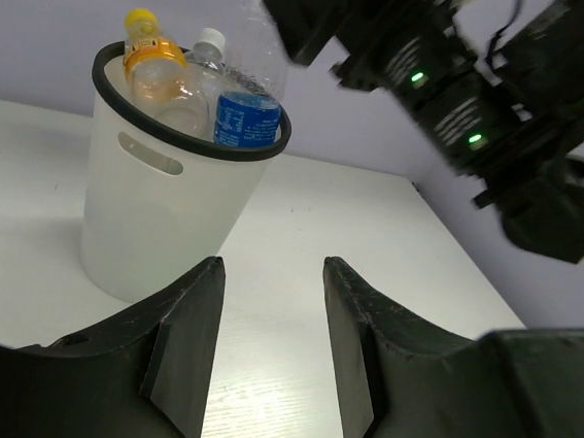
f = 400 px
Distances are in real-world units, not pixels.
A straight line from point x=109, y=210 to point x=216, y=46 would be 203 mm long.
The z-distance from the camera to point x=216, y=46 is 424 mm.
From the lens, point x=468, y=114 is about 251 mm away.
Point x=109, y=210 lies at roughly 378 mm from the camera.
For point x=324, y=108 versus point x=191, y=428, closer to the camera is point x=191, y=428.
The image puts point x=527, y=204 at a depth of 256 mm.
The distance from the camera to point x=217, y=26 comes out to 674 mm.
